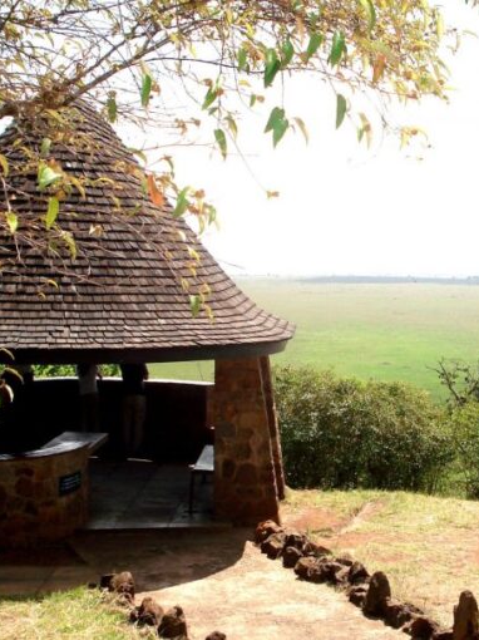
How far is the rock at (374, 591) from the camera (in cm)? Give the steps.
Edges: (383, 572), (371, 617)
Actual span ~ 33.6 cm
Span in pixels = sqrt((383 - 371)**2 + (617 - 572)**2) = 47 px
Focal length ~ 880 px
Distance from the camera = focal length * actual span / span in pixels = 880 * 33.6 / 47 = 629.1 cm
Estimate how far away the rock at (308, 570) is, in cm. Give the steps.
Edges: (293, 569), (323, 569)
Actual span ~ 24.3 cm
Span in pixels = 323 - 293 = 30 px
Distance from the camera = focal length * actual span / span in pixels = 880 * 24.3 / 30 = 712.8 cm
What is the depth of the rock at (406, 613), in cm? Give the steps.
Edges: (384, 614), (423, 614)
Actual span ~ 26.7 cm
Span in pixels = 423 - 384 = 39 px
Distance from the camera = focal length * actual span / span in pixels = 880 * 26.7 / 39 = 602.5 cm
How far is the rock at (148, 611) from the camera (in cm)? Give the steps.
Edges: (130, 612), (164, 612)
Actual span ~ 23.2 cm
Span in pixels = 164 - 130 = 34 px
Distance from the camera = focal length * actual span / span in pixels = 880 * 23.2 / 34 = 600.5 cm
